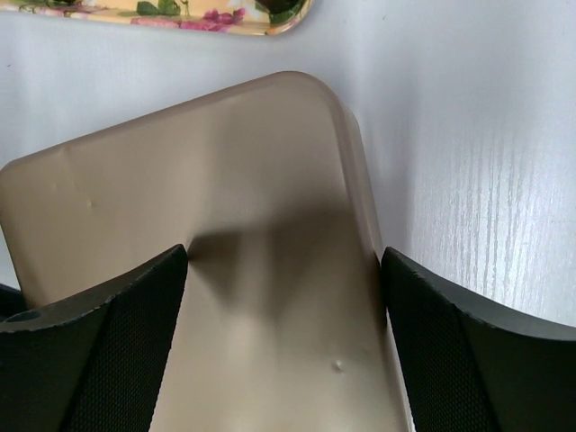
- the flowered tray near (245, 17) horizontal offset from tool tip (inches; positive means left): 0.9
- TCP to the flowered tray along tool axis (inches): 4.8
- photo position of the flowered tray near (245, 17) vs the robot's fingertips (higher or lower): higher
